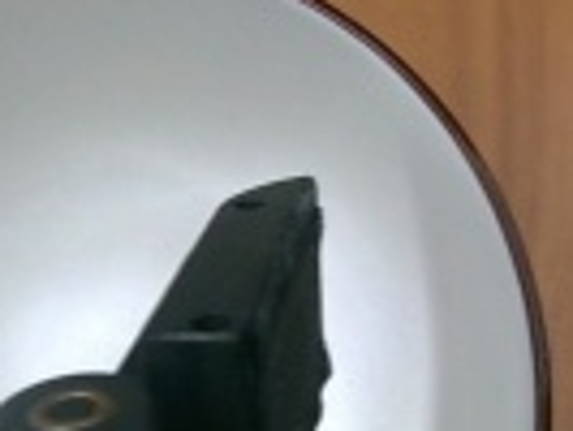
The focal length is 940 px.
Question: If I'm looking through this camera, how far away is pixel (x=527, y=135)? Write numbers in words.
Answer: nineteen centimetres

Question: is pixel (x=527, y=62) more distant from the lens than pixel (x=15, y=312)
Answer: yep

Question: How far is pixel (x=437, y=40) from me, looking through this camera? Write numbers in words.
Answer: nineteen centimetres

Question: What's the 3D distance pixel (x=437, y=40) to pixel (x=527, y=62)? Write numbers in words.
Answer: two centimetres

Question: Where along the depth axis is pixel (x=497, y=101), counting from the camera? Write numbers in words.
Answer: nineteen centimetres

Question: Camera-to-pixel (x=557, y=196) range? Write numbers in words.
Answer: eighteen centimetres

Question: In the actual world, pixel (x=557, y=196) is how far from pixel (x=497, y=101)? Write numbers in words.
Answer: two centimetres

